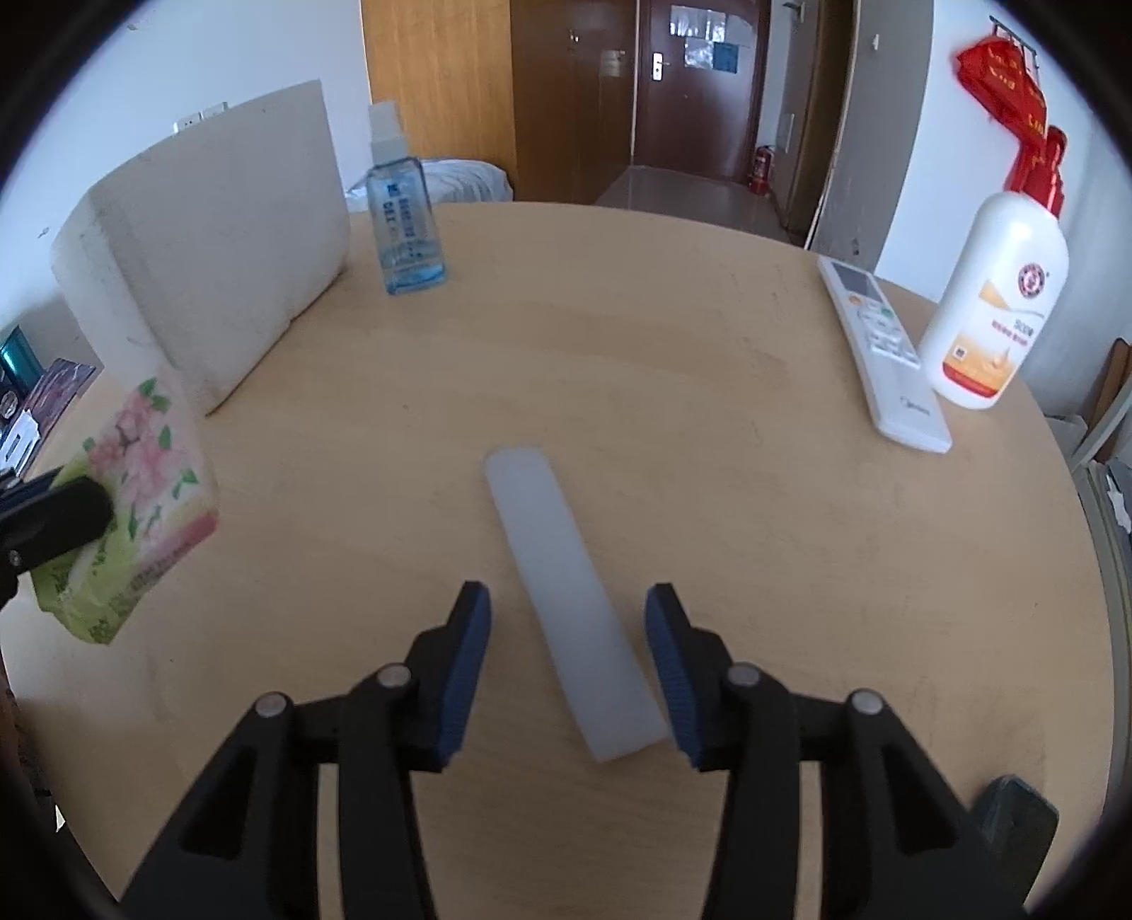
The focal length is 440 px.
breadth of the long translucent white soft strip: 2.1 centimetres
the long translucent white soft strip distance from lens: 11.0 centimetres
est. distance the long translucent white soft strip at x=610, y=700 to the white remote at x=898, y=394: 18.8 centimetres
